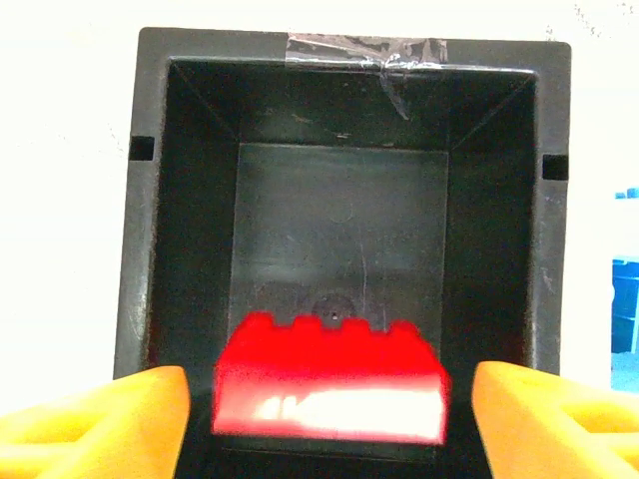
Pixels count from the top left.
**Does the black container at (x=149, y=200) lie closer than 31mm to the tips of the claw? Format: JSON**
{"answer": false}

